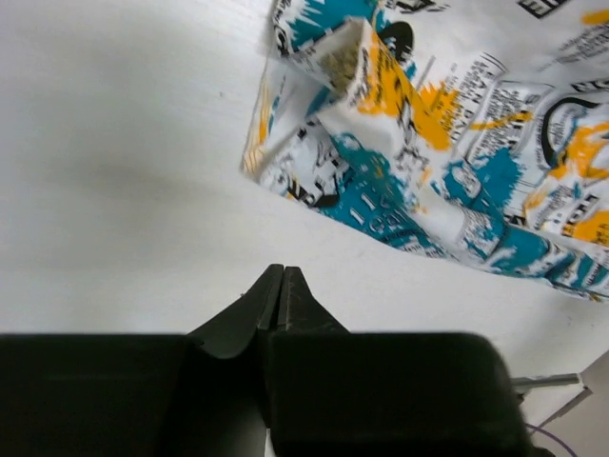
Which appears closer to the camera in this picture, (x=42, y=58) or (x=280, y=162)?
(x=42, y=58)

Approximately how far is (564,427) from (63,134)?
1017 mm

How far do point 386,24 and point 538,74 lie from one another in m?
0.12

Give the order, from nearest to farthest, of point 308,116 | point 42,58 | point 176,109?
point 42,58 < point 176,109 < point 308,116

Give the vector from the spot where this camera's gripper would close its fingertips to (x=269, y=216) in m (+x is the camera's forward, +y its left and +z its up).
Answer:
(0.111, 0.014, 0.028)

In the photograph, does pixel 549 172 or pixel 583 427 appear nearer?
pixel 549 172

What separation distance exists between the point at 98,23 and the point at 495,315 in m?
0.48

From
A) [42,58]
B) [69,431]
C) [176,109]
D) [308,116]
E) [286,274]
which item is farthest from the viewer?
[308,116]

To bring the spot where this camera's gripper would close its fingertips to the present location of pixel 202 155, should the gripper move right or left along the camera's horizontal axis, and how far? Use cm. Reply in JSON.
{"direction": "left", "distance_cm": 5.0}

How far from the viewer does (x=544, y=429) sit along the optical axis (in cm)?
81.4

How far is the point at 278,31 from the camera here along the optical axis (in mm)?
190

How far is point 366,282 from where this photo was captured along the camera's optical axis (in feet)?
1.10

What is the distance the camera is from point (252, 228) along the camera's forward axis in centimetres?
26.2

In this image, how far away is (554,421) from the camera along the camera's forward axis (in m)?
0.80

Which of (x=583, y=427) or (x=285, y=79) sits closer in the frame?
(x=285, y=79)

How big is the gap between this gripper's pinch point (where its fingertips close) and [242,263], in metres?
0.13

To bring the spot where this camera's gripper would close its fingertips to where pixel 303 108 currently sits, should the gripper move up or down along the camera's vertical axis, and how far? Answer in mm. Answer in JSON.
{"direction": "up", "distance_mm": 90}

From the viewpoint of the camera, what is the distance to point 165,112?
0.20 m

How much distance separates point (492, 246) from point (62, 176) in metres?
0.28

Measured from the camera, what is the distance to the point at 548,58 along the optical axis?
233mm

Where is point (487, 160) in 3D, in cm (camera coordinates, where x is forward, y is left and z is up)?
(28.7, -14.7, 5.5)

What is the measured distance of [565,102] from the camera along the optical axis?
27.7 centimetres

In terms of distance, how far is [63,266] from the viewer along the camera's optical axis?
9.22 inches

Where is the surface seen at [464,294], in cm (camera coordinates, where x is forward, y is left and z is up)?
(40.0, -18.0, -6.7)

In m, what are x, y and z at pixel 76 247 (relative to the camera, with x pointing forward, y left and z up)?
(0.229, 0.137, -0.009)

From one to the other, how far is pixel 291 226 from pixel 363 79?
0.13 meters

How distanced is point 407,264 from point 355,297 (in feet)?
0.18
